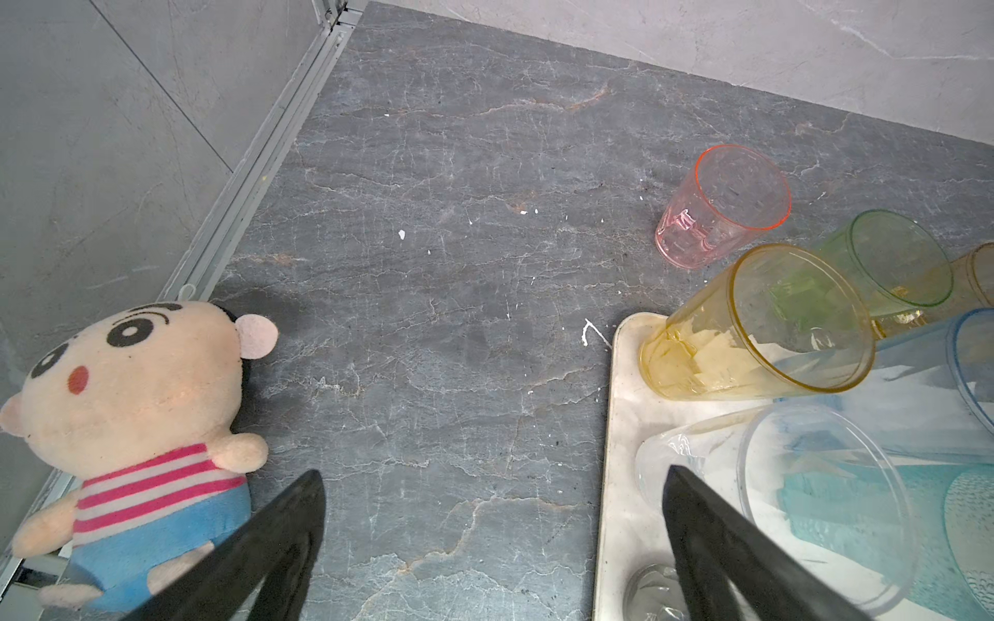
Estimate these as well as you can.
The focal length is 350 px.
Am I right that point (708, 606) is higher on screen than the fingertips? No.
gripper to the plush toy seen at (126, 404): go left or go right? Left, judging by the image.
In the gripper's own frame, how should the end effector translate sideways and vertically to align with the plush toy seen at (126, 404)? Move the gripper 21.4 centimetres left and 5.4 centimetres down.
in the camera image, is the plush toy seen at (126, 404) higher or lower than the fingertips The plush toy seen at (126, 404) is higher in the camera image.
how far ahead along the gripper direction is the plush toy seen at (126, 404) About 9.1 centimetres.
